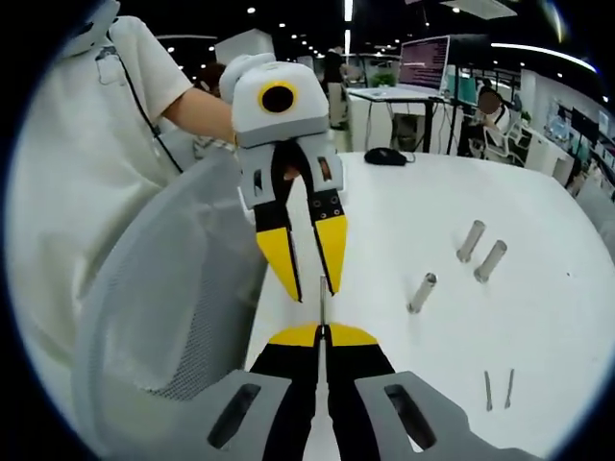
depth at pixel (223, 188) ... 28.1 cm
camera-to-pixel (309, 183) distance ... 14.6 cm
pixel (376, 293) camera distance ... 22.9 cm
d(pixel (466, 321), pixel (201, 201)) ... 37.5 cm
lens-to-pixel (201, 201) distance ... 24.6 cm
